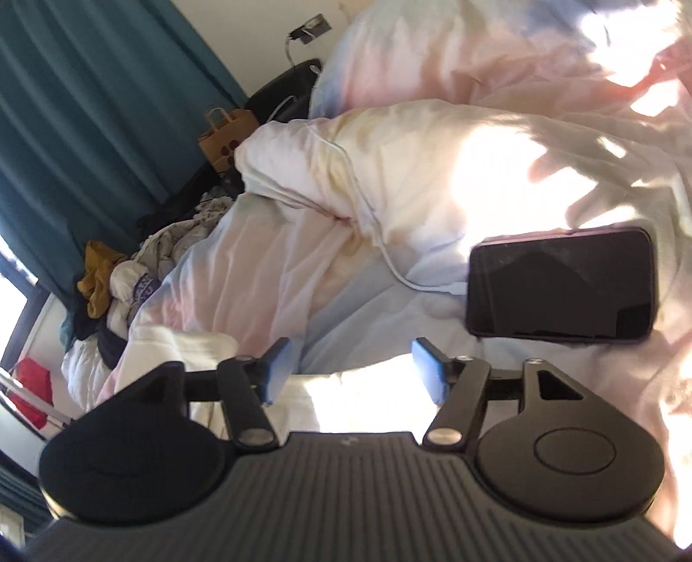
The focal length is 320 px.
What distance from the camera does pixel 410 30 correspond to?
0.375m

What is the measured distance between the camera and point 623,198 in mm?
163

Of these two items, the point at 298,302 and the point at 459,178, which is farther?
the point at 298,302

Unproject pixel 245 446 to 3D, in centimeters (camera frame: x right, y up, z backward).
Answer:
(-2.0, -3.5, -5.2)

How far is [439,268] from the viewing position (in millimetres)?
281

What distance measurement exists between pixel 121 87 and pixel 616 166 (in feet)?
5.956

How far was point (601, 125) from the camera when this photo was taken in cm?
22.7

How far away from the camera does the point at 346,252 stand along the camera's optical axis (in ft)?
1.191

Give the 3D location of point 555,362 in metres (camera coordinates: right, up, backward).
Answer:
(0.134, -0.065, -0.173)

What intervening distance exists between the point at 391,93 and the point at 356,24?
0.498 feet

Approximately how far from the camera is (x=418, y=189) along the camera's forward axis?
28.4cm

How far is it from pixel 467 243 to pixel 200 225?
100.3cm

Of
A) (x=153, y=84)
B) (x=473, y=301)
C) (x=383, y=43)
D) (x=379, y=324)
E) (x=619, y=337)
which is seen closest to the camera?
(x=619, y=337)

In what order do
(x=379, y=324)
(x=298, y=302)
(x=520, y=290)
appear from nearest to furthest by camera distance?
(x=520, y=290), (x=379, y=324), (x=298, y=302)

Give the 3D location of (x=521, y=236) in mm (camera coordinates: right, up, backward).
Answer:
(132, 22, -223)

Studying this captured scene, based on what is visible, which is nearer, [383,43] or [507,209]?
[507,209]

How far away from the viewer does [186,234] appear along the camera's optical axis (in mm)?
1022

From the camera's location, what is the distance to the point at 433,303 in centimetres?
27.0

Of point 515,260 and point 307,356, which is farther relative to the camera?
point 307,356

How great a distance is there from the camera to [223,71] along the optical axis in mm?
1482

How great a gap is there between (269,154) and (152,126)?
4.069ft

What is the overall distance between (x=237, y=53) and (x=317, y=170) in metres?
1.463

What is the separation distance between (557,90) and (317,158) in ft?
1.127
